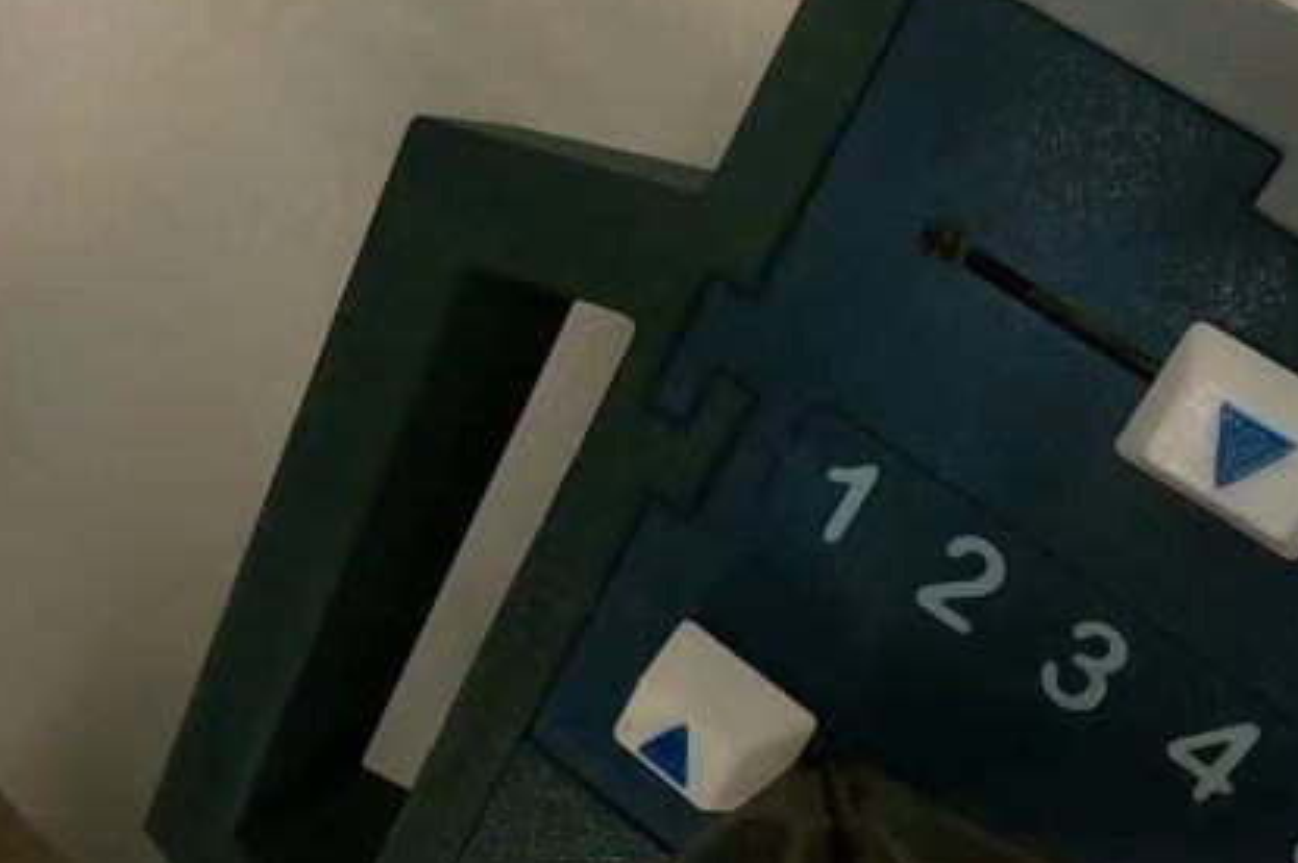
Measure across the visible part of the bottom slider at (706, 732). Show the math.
True size ≈ 1.6 cm
Edges: (668, 782), (756, 669)
Apparent size = √((756 - 668)² + (782 - 669)²) = 143 px
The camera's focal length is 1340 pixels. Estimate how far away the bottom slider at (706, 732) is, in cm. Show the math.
Depth = focal length · true size / apparent size = 1340 · 1.6 / 143 = 15.0 cm
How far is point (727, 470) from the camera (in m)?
0.146
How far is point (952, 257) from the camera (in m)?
0.130
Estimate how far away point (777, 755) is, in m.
0.147
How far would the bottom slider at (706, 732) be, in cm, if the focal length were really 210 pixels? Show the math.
Depth = focal length · true size / apparent size = 210 · 1.6 / 143 = 2.3 cm
